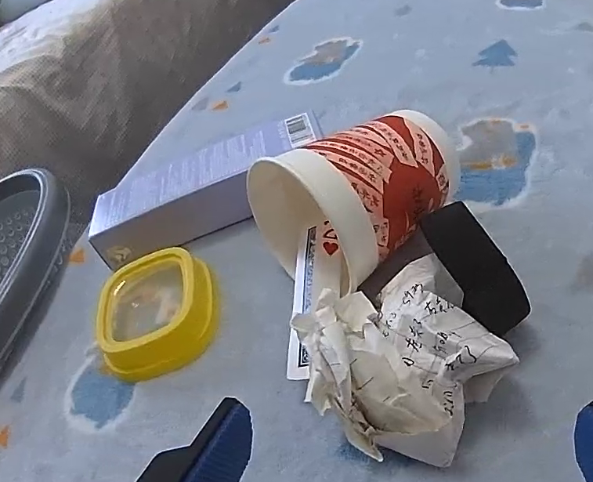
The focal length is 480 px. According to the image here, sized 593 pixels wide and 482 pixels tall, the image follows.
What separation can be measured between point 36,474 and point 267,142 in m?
0.224

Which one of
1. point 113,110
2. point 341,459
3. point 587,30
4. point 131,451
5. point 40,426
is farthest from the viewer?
point 113,110

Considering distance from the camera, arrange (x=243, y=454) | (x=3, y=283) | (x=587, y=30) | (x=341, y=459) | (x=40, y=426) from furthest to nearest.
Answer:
(x=587, y=30) > (x=3, y=283) > (x=40, y=426) > (x=341, y=459) > (x=243, y=454)

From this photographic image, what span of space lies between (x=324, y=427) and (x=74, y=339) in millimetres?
168

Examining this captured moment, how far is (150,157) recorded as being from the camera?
1.231ft

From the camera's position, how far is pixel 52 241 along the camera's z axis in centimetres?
30.9

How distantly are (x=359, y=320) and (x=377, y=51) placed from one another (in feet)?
0.979

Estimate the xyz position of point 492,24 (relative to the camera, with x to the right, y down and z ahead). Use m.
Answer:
(0.167, -0.203, 0.383)

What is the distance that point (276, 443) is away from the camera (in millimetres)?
182

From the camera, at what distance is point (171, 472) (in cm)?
8.6

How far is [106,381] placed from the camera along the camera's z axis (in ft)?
0.764

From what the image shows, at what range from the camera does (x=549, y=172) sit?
0.237 metres

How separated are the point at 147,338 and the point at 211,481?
0.137 m

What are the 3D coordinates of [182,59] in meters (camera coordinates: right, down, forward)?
(-0.252, -0.371, 0.936)

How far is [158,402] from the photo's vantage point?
0.701 feet

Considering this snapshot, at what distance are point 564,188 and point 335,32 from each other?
0.304 m

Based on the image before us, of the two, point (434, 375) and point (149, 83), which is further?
point (149, 83)

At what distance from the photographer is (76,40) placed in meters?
0.718

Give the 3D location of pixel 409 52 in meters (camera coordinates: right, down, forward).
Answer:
(0.088, -0.161, 0.376)

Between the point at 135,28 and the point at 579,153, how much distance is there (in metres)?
0.828

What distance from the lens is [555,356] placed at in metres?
0.167

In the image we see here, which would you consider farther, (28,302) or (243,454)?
(28,302)

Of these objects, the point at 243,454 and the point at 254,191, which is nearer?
the point at 243,454
